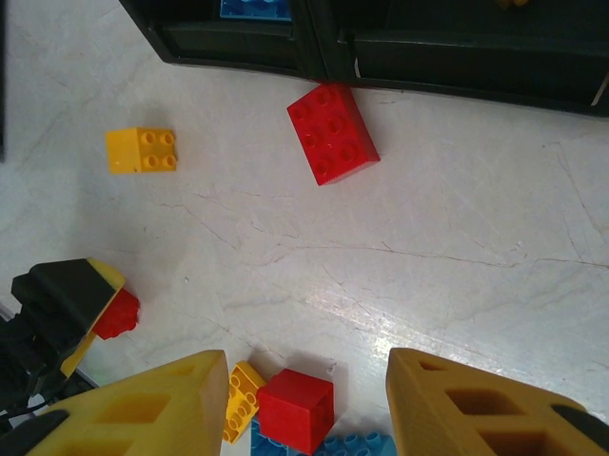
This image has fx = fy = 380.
<question>What is the maximum extent of the yellow lego at (138,149)?
Options: 7.0cm | 4.8cm</question>
<answer>4.8cm</answer>
<question>How wide is the yellow lego at (138,149) from the gripper's point of view?
Options: 3.1cm | 5.3cm | 1.8cm</question>
<answer>3.1cm</answer>
